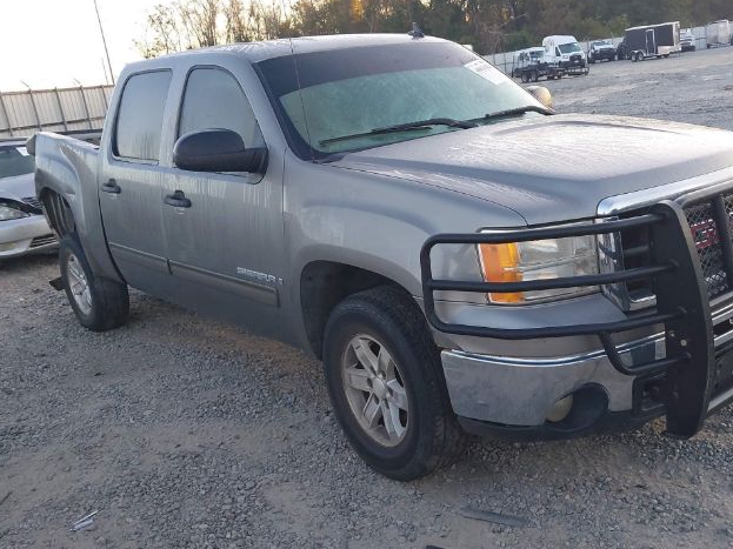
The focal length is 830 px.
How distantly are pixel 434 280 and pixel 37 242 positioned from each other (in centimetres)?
780

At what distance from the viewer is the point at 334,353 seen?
377 cm

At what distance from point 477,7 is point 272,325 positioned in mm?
69837

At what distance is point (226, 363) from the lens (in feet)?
18.5

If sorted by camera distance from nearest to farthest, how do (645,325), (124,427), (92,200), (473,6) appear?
1. (645,325)
2. (124,427)
3. (92,200)
4. (473,6)

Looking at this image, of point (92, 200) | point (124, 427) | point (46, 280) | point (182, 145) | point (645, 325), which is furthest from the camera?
point (46, 280)

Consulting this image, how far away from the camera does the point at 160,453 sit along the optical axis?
4359mm

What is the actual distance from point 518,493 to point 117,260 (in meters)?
3.47

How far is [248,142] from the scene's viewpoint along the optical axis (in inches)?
166

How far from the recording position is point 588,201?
2.95 metres

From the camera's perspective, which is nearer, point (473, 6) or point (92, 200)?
point (92, 200)

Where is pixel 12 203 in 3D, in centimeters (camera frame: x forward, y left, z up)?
(977, 404, 81)

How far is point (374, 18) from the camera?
191 ft

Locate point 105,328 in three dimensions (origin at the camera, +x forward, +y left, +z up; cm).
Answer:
(669, 206, -43)

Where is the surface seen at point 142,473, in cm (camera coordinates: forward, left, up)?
(416, 110, -98)

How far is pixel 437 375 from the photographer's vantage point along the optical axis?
3.29 meters

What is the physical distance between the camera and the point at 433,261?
311 cm

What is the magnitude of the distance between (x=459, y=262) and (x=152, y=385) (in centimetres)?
302

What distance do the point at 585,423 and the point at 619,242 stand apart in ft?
2.22

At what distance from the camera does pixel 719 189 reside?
2998 millimetres

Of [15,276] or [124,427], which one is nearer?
[124,427]

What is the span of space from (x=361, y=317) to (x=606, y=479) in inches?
48.8

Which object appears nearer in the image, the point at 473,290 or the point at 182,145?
the point at 473,290
